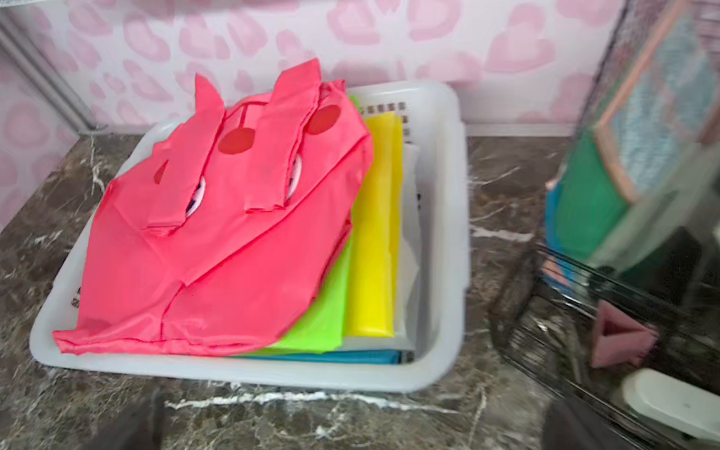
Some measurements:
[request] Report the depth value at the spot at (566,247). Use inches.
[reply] That's 13.5 inches.
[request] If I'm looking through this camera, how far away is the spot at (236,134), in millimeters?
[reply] Estimated at 402 millimeters.
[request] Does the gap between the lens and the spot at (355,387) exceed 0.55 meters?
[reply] no
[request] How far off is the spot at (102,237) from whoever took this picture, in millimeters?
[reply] The depth is 398 millimeters.
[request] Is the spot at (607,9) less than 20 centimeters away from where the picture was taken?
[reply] no
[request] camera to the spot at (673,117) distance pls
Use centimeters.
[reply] About 36.3 centimeters from the camera.
